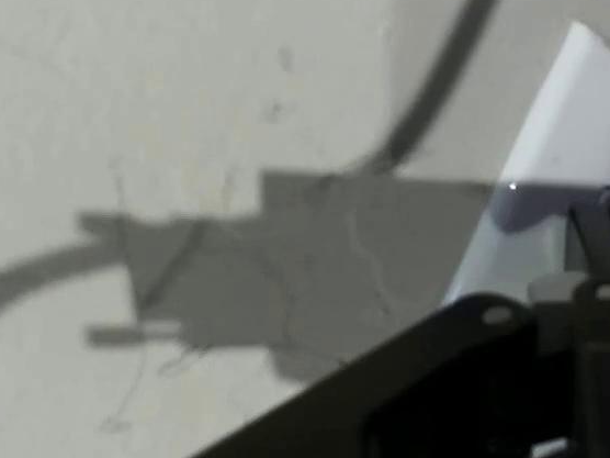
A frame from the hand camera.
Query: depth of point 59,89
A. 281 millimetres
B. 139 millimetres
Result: B
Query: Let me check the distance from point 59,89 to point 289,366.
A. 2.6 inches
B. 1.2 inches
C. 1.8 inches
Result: A
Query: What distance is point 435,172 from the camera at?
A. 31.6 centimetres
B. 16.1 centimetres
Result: B
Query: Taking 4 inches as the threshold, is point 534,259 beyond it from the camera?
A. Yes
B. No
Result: A
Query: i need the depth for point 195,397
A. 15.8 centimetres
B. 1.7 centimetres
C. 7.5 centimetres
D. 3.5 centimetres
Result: A
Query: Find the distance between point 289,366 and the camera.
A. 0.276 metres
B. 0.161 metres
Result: B
